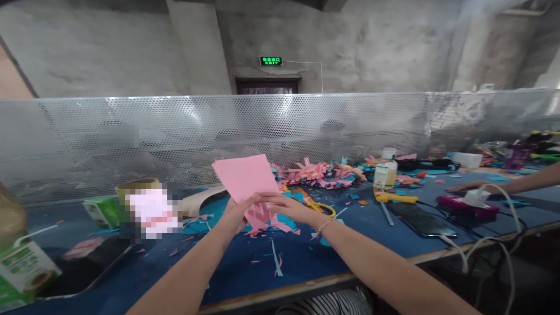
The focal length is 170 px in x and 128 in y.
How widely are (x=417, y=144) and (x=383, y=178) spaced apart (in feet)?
2.06

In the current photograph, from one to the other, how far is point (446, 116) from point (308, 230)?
1.11 m

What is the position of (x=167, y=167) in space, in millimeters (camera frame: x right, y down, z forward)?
(-752, 89, 1126)

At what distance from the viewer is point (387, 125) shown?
1.02m

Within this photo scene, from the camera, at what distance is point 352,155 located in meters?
0.92

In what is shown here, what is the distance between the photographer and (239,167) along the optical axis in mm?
381

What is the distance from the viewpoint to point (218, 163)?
1.179 ft

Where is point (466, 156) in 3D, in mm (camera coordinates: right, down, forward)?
(933, -6, 824)

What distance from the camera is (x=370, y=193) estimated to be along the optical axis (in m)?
0.56

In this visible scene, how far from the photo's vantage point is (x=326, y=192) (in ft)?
1.99

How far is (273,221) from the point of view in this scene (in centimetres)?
42.7

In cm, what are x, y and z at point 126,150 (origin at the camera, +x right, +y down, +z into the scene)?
(-103.9, -5.6, 115.0)

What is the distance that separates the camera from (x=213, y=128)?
1246mm

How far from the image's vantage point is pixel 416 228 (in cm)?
36.1

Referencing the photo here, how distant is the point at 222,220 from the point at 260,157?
21.0cm

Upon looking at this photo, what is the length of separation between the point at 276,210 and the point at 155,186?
1.030 feet
